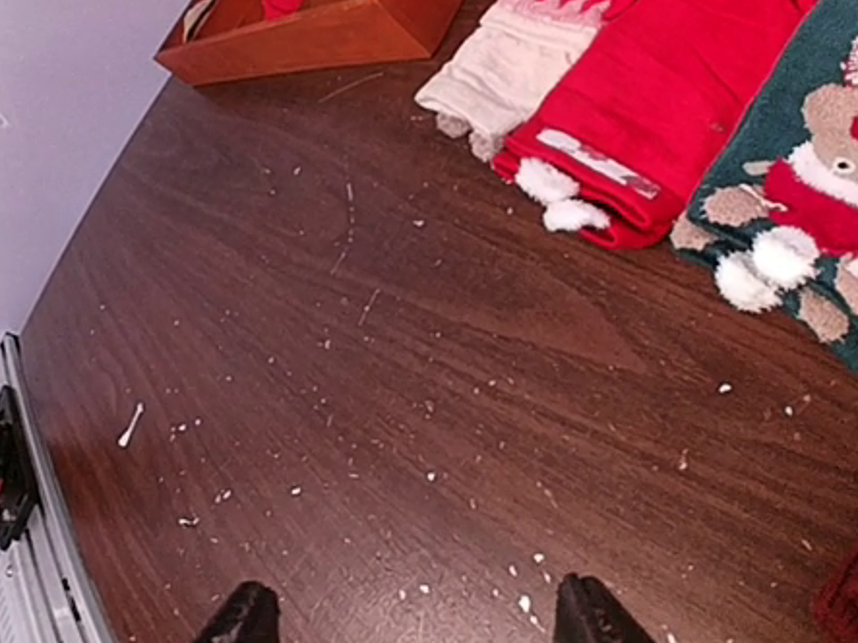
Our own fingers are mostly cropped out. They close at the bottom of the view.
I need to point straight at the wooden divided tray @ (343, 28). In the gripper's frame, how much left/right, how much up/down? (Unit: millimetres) 38 mm left, 66 mm up
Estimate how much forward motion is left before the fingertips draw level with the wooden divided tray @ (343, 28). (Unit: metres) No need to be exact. 0.33 m
